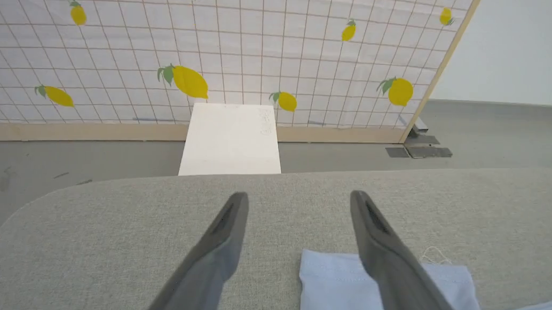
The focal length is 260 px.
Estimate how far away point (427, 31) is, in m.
0.60
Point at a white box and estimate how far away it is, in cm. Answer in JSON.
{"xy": [231, 140], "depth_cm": 60.5}
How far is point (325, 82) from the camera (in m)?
0.68
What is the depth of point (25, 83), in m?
0.58
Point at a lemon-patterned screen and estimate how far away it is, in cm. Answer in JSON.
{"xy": [214, 56], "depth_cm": 59.5}
